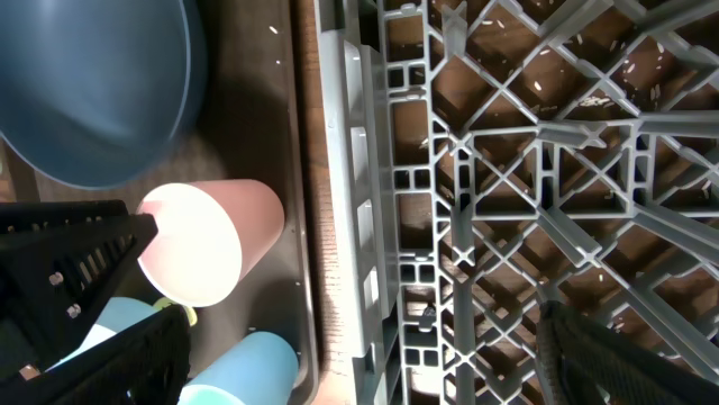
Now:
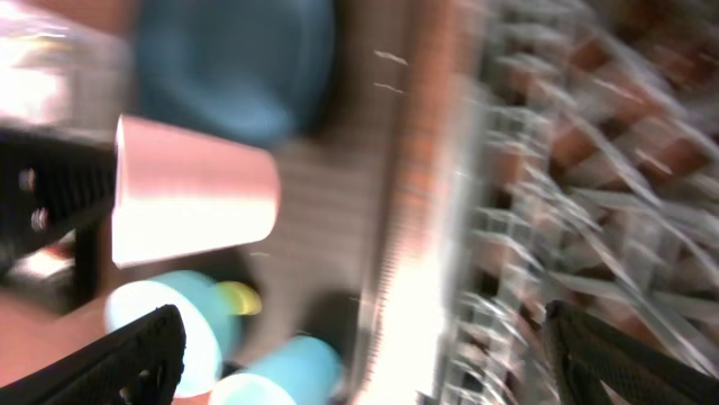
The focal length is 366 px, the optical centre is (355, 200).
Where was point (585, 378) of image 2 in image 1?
on the gripper
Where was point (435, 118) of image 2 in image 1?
hidden
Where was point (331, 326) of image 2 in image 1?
[281, 317]
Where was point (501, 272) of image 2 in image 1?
[431, 225]
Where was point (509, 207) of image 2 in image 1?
[426, 159]
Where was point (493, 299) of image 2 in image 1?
[431, 255]
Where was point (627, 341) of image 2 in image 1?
on the gripper
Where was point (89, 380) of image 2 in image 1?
on the gripper
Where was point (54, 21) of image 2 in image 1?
out of view
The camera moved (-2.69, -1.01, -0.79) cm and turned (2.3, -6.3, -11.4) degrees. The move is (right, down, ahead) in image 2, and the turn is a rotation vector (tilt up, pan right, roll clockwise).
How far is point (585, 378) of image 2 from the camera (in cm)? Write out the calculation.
Same point in image 1: it moves with the camera, so can't triangulate
Depth by eye ≈ 8.2 cm
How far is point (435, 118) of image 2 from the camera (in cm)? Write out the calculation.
Same point in image 1: hidden, so can't triangulate
Depth by eye ≈ 26.6 cm
